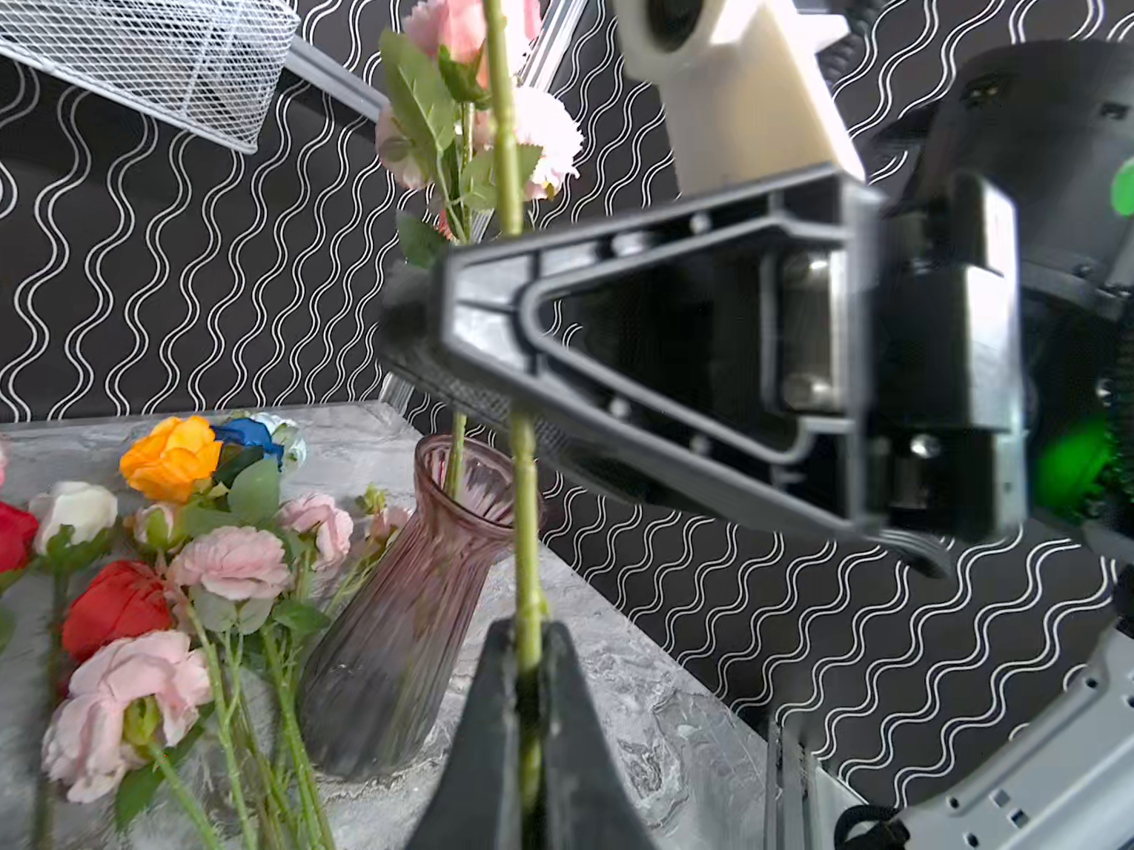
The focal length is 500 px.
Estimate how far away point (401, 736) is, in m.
0.338
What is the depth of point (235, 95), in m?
0.368
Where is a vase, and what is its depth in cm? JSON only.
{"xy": [386, 653], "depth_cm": 32.6}
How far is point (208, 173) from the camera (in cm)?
51.0
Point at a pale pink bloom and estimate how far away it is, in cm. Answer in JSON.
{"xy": [233, 561], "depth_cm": 32.6}
